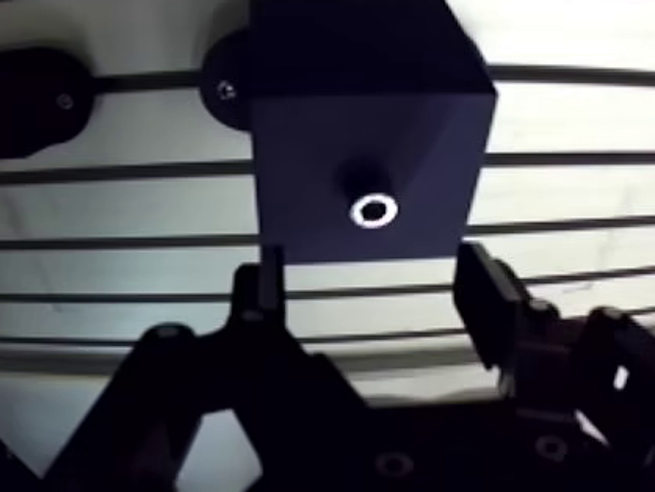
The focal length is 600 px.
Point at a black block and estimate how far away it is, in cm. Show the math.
Pixel: (365, 107)
Edges: (250, 130), (491, 123)
Size in the image = √((491 - 250)² + (130 - 123)²) = 241 px
True size ≈ 7.4 cm
Distance from the camera = focal length × true size / size in the image = 600 × 7.4 / 241 = 18.4 cm
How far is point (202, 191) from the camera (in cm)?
29.1
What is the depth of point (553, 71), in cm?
24.5
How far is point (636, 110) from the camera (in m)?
0.25
